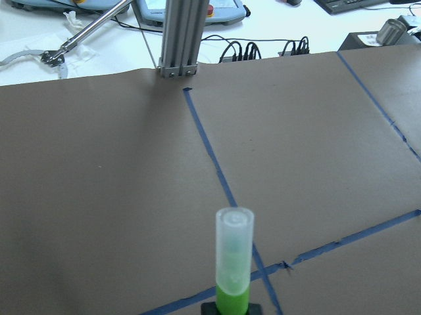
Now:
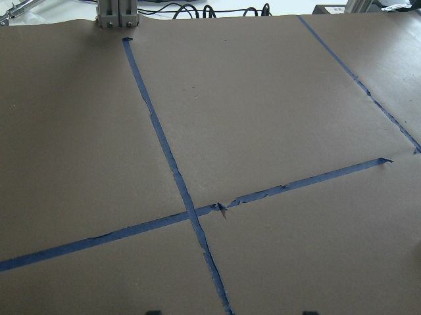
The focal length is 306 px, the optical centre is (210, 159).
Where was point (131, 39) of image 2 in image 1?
[190, 88]
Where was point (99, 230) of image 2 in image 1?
[189, 290]
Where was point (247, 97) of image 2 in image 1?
[298, 149]
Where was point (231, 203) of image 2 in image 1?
[294, 261]
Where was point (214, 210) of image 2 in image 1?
[280, 268]
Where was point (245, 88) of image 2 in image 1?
[295, 139]
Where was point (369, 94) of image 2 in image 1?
[405, 141]
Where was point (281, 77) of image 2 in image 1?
[326, 126]
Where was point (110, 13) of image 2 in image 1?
[173, 65]
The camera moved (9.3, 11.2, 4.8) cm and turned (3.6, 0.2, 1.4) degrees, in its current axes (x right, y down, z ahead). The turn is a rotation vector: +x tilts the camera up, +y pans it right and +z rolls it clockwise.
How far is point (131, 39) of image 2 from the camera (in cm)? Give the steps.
In image 1: (190, 88)
Lens distortion: small
Without the rotation = (190, 88) rotated by (-3.6, -0.2, -1.4) degrees = (188, 108)
Shift in y = 108 - 39 = 69 px
Pixels from centre = 108 - 159 = -51 px
Depth = (focal length * move down - pixels from centre * move ahead) / shift = (306 * 11.2 - (-51) * 4.8) / 69 = (3427.2 - (-244.8)) / 69 = 3672 / 69 = 53.2 cm
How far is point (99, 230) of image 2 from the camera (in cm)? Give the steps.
In image 1: (189, 290)
Lens distortion: small
Without the rotation = (189, 290) rotated by (-3.6, -0.2, -1.4) degrees = (191, 314)
Shift in x = 191 - 99 = 92 px
Pixels from centre = 191 - 210 = -19 px
Depth = (focal length * move right - pixels from centre * move ahead) / shift = (306 * 9.3 - (-19) * 4.8) / 92 = (2845.8 - (-91.2)) / 92 = 2937 / 92 = 31.9 cm
